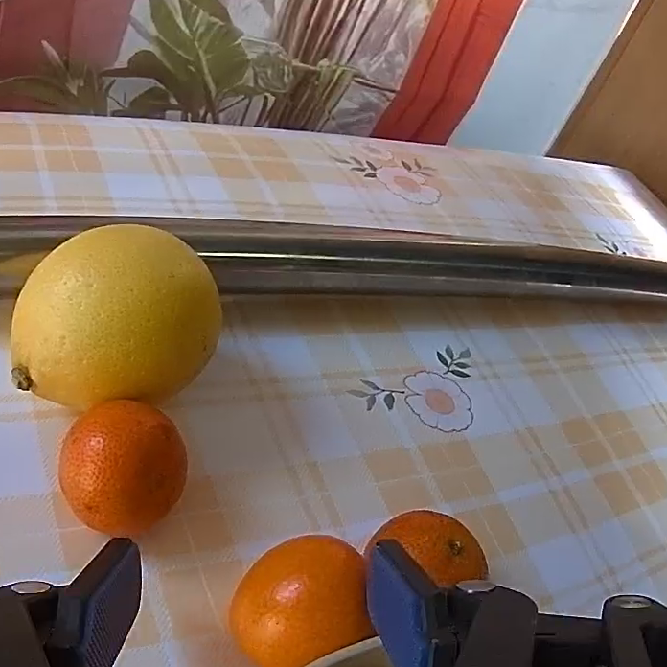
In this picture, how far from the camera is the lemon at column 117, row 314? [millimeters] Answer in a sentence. Relative to the camera, the lemon at column 117, row 314 sits at a depth of 185 mm.
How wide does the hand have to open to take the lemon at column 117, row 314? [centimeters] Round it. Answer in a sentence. For the lemon at column 117, row 314, the width is 6 cm.
